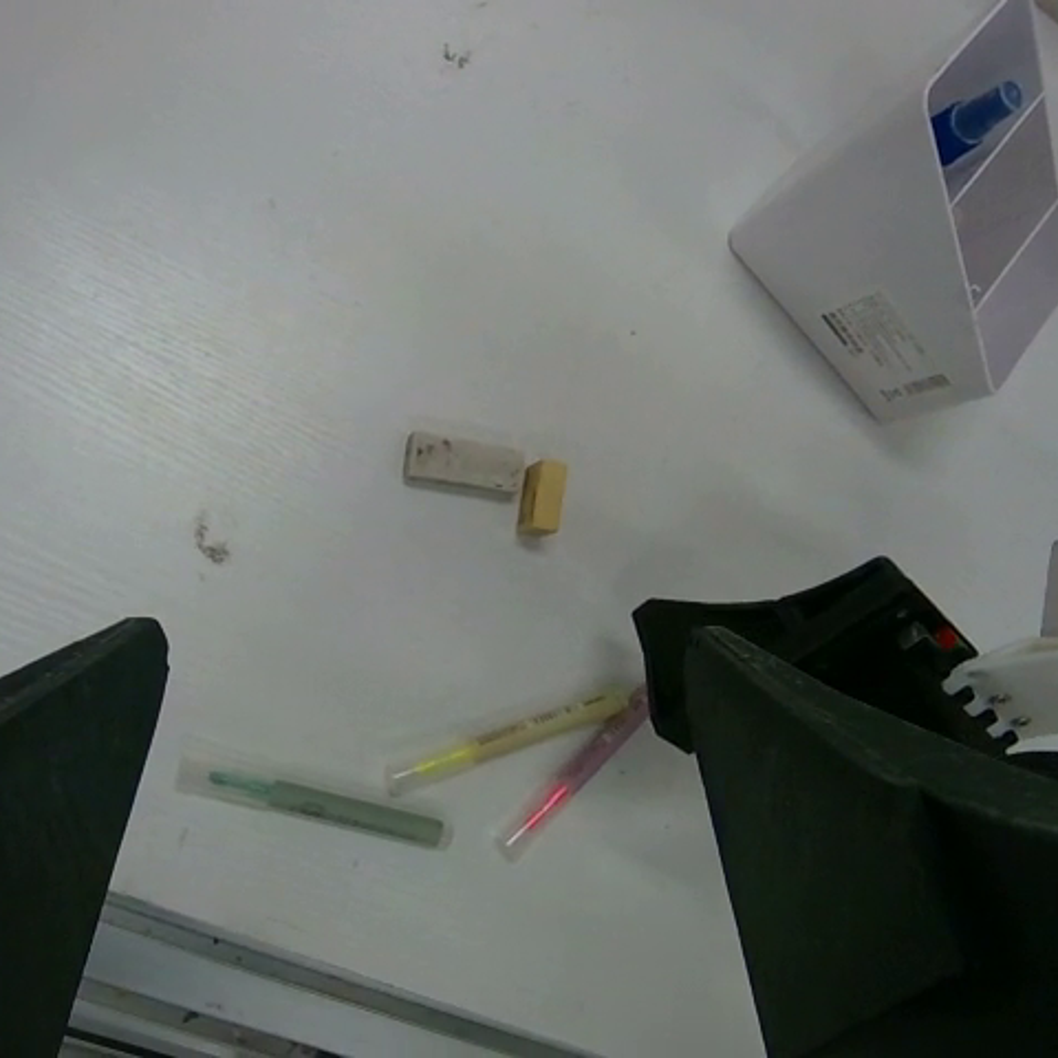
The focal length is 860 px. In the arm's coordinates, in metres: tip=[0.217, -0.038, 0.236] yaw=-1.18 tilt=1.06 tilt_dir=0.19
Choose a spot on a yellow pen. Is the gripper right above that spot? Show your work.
Yellow pen: pixel (512, 737)
Where the gripper would land: (259, 657)
Error right in the picture: about 0.112 m
Error up in the picture: about -0.035 m
Picture right, in the arm's axes = (cos(yaw), sin(yaw)) = (cos(-1.18), sin(-1.18)) = (0.381, -0.925)
Picture up, in the arm's axes = (-sin(yaw), cos(yaw)) = (0.925, 0.381)
Move = error right * picture right + error up * picture up = 0.112 * (0.381, -0.925) + (-0.035) * (0.925, 0.381) = (0.010, -0.117) m
Goal = tip + move = (0.217, -0.038) + (0.010, -0.117) = (0.227, -0.155) m
Length of the move = sqrt(0.010^2 + (-0.117)^2) = 0.117 m
Lined up (within 0.02 m)? 0.117 >= 0.02, so no
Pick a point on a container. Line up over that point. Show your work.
Container: pixel (913, 265)
Where the gripper would land: (259, 657)
Error right in the picture: about 0.279 m
Error up in the picture: about 0.179 m
Picture right, in the arm's axes = (cos(yaw), sin(yaw)) = (cos(-1.18), sin(-1.18)) = (0.381, -0.925)
Picture up, in the arm's axes = (-sin(yaw), cos(yaw)) = (0.925, 0.381)
Move = error right * picture right + error up * picture up = 0.279 * (0.381, -0.925) + 0.179 * (0.925, 0.381) = (0.272, -0.190) m
Goal = tip + move = (0.217, -0.038) + (0.272, -0.190) = (0.489, -0.228) m
Length of the move = sqrt(0.272^2 + (-0.190)^2) = 0.332 m
Lined up before moving (within 0.02 m)? 0.332 >= 0.02, so no
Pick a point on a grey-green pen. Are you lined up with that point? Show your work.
Grey-green pen: pixel (318, 799)
Where the gripper would land: (259, 657)
Error right in the picture: about 0.025 m
Error up in the picture: about -0.059 m
Picture right, in the arm's axes = (cos(yaw), sin(yaw)) = (cos(-1.18), sin(-1.18)) = (0.381, -0.925)
Picture up, in the arm's axes = (-sin(yaw), cos(yaw)) = (0.925, 0.381)
Move = error right * picture right + error up * picture up = 0.025 * (0.381, -0.925) + (-0.059) * (0.925, 0.381) = (-0.045, -0.046) m
Goal = tip + move = (0.217, -0.038) + (-0.045, -0.046) = (0.172, -0.084) m
Length of the move = sqrt((-0.045)^2 + (-0.046)^2) = 0.064 m
Lined up (within 0.02 m)? 0.064 >= 0.02, so no
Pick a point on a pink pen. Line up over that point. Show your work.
Pink pen: pixel (576, 772)
Where the gripper would land: (259, 657)
Error right in the picture: about 0.145 m
Error up in the picture: about -0.052 m
Picture right, in the arm's axes = (cos(yaw), sin(yaw)) = (cos(-1.18), sin(-1.18)) = (0.381, -0.925)
Picture up, in the arm's axes = (-sin(yaw), cos(yaw)) = (0.925, 0.381)
Move = error right * picture right + error up * picture up = 0.145 * (0.381, -0.925) + (-0.052) * (0.925, 0.381) = (0.007, -0.154) m
Goal = tip + move = (0.217, -0.038) + (0.007, -0.154) = (0.224, -0.192) m
Length of the move = sqrt(0.007^2 + (-0.154)^2) = 0.154 m
Lined up before moving (within 0.02 m)? 0.154 >= 0.02, so no
